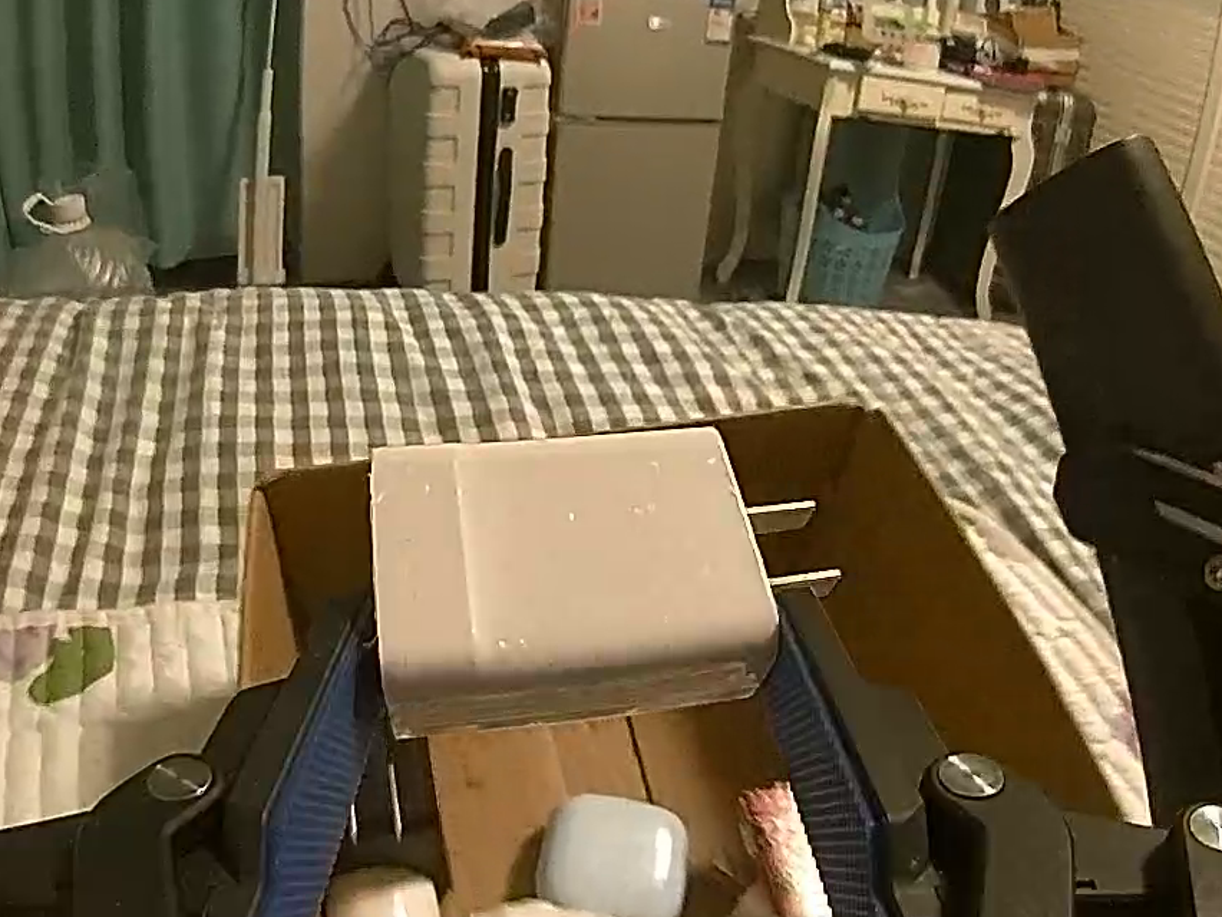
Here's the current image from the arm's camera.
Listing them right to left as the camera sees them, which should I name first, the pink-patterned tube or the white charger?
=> the pink-patterned tube
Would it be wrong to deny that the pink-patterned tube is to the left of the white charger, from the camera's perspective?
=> no
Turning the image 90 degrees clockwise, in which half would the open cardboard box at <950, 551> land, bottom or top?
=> bottom
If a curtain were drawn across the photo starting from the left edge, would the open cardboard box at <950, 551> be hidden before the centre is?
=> no
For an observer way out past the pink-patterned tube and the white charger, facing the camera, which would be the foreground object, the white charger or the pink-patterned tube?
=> the pink-patterned tube
